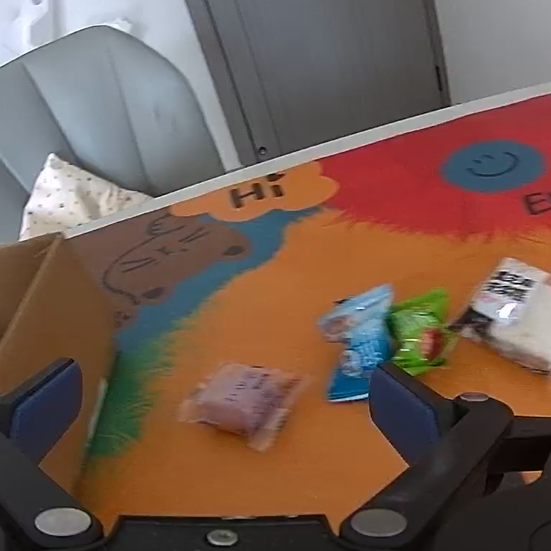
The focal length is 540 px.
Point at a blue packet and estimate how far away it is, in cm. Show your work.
Location: (356, 323)
Endpoints: (355, 297), (355, 400)
Span in the image = 400 - 297 = 103 px
True span: about 5.6 cm
Depth = focal length * true span / span in the image = 540 * 5.6 / 103 = 29.4 cm
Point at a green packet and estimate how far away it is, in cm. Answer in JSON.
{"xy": [416, 323], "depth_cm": 26.9}
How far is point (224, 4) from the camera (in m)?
1.743
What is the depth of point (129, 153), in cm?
97.5
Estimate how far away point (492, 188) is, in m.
0.392
